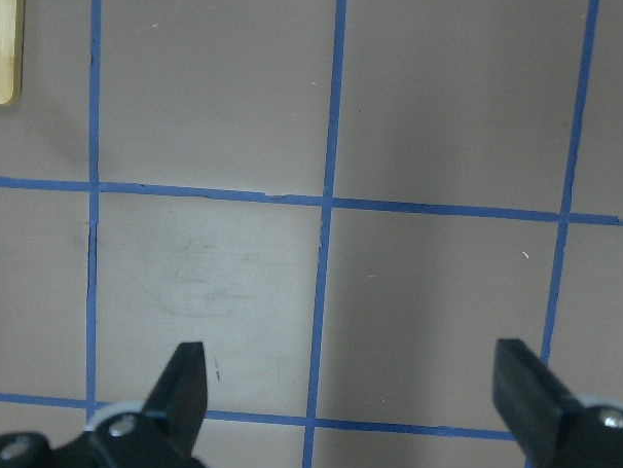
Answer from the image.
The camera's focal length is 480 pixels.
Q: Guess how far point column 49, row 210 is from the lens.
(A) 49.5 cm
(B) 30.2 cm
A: (A)
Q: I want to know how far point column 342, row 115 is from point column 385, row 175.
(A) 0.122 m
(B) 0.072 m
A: (B)
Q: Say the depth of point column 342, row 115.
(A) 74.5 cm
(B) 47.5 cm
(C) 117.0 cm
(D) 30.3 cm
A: (B)
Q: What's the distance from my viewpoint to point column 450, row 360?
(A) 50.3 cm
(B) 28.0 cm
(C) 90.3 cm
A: (A)
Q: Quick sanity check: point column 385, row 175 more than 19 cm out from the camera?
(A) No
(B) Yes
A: (B)
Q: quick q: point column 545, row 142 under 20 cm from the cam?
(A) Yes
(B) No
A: (B)
